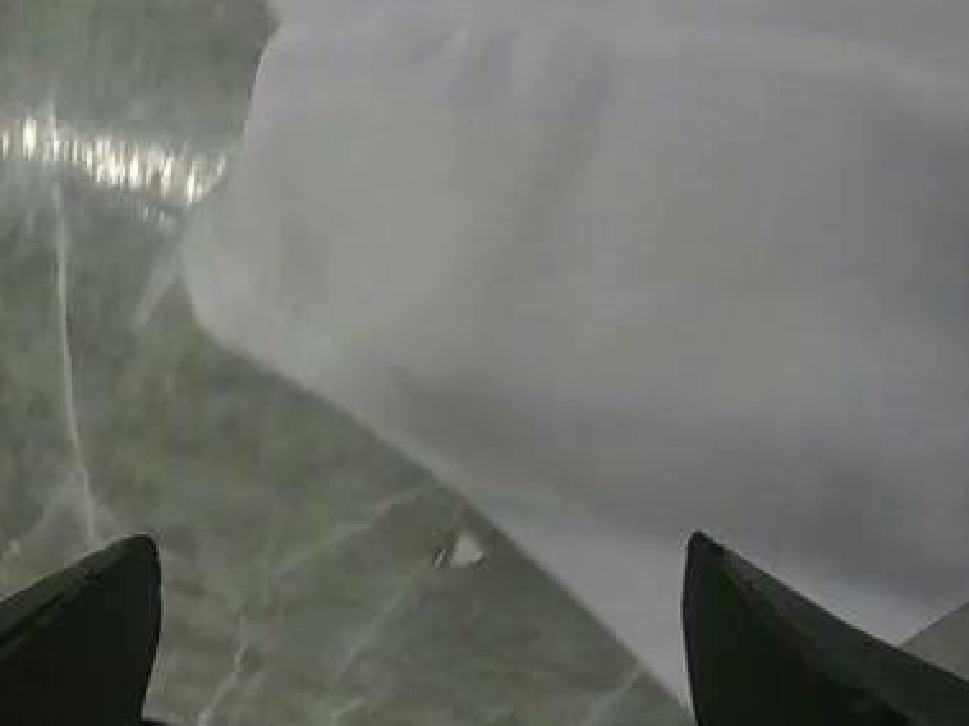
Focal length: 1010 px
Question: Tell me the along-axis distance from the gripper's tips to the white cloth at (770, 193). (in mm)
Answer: 62 mm

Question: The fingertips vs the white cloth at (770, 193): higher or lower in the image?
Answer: lower

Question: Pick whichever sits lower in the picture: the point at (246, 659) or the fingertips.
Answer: the point at (246, 659)

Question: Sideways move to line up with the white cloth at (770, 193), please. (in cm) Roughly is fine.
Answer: 6 cm to the right

